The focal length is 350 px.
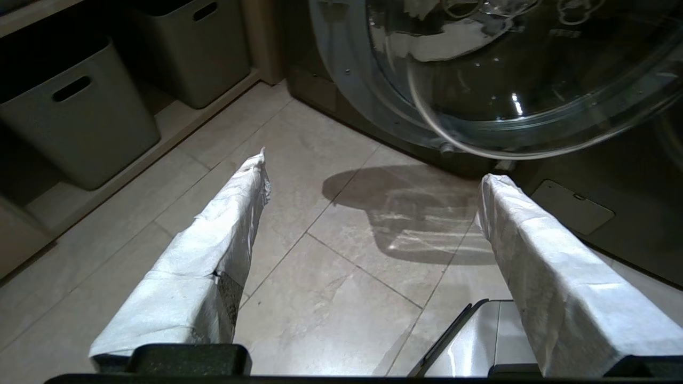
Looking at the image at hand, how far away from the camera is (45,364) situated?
2.420 feet

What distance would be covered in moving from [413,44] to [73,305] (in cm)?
91.2

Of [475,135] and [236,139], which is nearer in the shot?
[475,135]

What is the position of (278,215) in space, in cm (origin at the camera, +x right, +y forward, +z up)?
(-16.6, 93.6, -5.2)

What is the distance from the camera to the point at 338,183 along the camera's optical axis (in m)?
0.996

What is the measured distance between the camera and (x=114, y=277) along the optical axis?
83.2 cm

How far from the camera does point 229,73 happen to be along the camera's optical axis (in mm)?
1091

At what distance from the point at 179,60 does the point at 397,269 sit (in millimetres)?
794

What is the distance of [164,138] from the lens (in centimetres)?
101.4

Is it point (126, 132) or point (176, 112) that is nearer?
point (126, 132)

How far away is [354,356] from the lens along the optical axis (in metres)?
0.752

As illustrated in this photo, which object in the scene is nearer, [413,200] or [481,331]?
[481,331]

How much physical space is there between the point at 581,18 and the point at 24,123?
38.95 inches

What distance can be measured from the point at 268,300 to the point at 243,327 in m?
0.078

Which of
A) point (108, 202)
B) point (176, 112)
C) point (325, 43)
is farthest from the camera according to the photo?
point (176, 112)

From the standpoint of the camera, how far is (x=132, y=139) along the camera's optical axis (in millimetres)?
915

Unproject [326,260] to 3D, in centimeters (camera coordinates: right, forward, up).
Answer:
(-3.4, 87.1, -15.9)

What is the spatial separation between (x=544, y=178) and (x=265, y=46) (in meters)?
0.866

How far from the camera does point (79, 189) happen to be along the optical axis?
2.986 ft

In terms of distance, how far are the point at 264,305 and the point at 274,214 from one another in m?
0.243

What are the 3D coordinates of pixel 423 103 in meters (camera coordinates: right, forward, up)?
(0.114, 0.477, 0.128)

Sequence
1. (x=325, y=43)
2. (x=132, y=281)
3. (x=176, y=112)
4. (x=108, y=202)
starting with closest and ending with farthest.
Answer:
1. (x=325, y=43)
2. (x=132, y=281)
3. (x=108, y=202)
4. (x=176, y=112)

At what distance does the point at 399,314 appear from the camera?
801 mm
